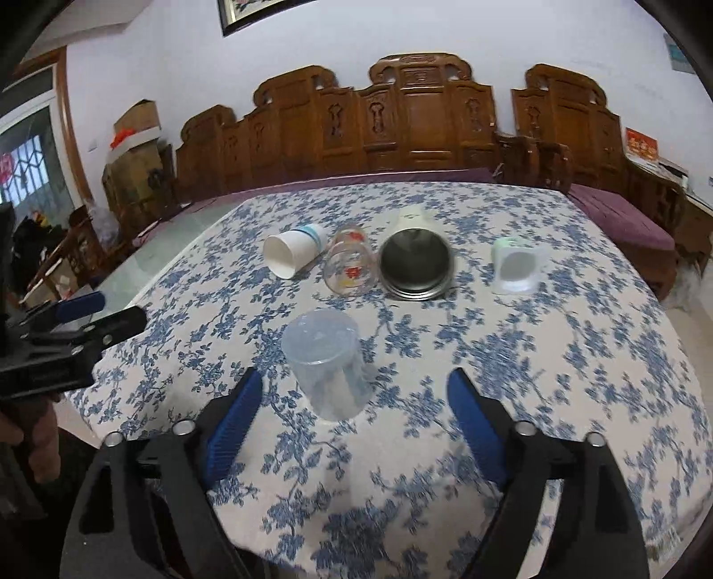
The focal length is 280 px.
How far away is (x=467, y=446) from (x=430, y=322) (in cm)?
14.4

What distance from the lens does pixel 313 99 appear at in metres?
1.187

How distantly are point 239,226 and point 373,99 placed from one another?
1.040 meters

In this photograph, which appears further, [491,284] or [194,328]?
[194,328]

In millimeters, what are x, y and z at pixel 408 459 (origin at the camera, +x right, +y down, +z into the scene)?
(41, 122, 183)

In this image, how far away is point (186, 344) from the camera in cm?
32.1

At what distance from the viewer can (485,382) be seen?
222 mm

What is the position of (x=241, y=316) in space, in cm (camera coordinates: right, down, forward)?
(-15.3, 2.2, 34.9)

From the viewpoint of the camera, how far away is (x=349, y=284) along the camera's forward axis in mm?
362

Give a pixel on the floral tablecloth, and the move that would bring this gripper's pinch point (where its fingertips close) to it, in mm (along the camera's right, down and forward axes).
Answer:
(535, 356), offset (181, 20, 99)

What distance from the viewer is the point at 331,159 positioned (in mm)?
1324

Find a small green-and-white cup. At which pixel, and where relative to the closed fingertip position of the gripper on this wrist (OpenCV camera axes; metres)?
(517,267), offset (0.194, -0.076, 0.158)

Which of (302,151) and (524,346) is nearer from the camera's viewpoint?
(524,346)

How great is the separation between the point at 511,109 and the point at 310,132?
1.087 metres

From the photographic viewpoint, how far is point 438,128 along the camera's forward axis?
110.5 cm

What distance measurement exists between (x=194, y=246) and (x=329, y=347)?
59.1 centimetres

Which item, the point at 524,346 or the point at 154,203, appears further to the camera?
the point at 154,203

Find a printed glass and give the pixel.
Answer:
(350, 267)

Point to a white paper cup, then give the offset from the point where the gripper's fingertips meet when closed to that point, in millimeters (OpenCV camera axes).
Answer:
(292, 254), offset (-87, -100, 241)

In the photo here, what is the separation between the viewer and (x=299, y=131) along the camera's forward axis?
1295 mm

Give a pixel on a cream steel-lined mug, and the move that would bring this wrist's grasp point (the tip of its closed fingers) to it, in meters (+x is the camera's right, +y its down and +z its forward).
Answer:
[417, 258], offset (0.075, -0.087, 0.196)

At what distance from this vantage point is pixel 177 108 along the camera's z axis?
1351mm

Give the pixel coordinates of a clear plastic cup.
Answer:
[328,363]
